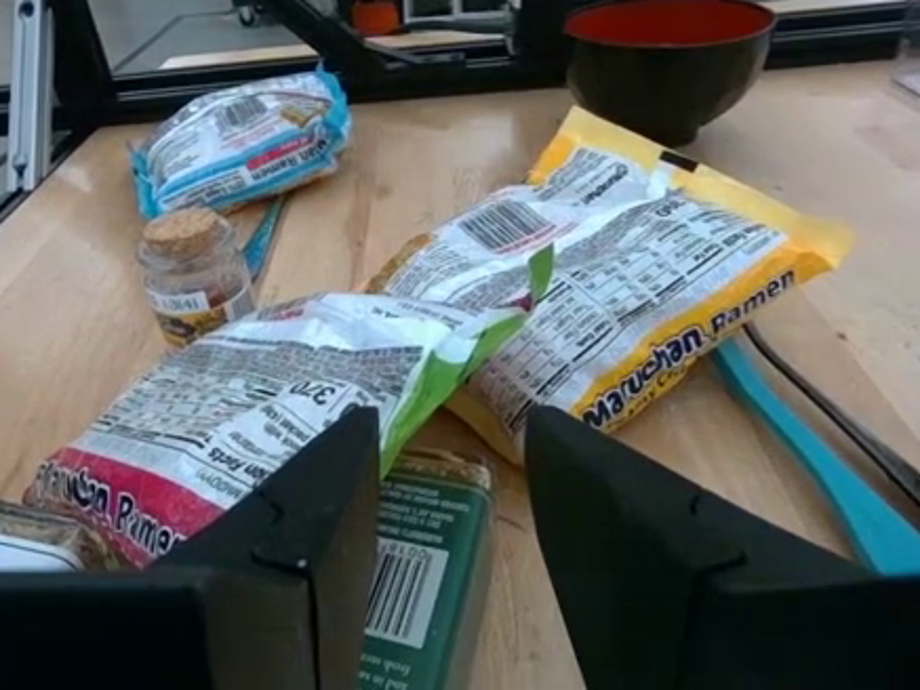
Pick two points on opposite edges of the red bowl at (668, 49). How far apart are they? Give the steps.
Real size ≈ 10.0 cm
Edges: (569, 71), (758, 71)
Size in pixels = 758 - 569 = 189 px
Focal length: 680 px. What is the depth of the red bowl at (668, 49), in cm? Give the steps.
Depth = focal length × real size / size in pixels = 680 × 10.0 / 189 = 36.0 cm
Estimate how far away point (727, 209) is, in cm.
25.1
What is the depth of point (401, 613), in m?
0.14
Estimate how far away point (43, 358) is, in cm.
29.9
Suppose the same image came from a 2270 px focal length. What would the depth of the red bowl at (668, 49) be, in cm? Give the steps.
Depth = focal length × real size / size in pixels = 2270 × 10.0 / 189 = 120.1 cm
